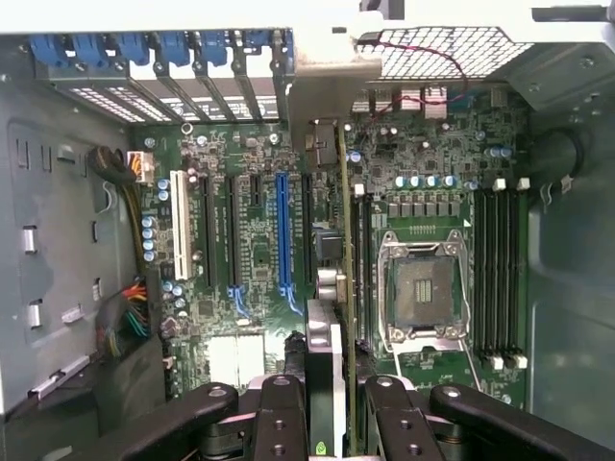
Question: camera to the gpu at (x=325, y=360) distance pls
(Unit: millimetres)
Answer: 123mm.

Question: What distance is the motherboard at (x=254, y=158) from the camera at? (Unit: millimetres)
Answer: Approximately 307mm.

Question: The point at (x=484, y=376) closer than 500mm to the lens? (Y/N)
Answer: Y

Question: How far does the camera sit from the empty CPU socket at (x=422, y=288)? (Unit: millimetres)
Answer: Approximately 317mm.

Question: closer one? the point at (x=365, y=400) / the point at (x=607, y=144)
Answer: The point at (x=365, y=400) is closer.

